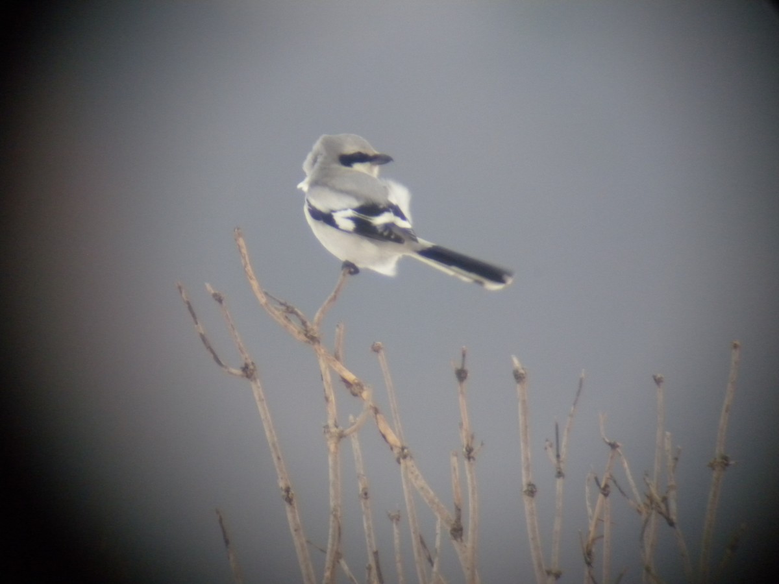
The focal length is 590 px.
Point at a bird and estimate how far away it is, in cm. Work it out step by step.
Pixel: (374, 215)
Opposite edges: (304, 162), (500, 288)
Size in pixels = sqrt((500 - 304)**2 + (288 - 162)**2) = 233 px
Physical size ~ 19.0 cm
Depth = focal length * physical size / size in pixels = 590 * 19.0 / 233 = 48.1 cm
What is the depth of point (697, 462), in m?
0.52
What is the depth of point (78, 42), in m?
0.49
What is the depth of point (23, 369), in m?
0.46
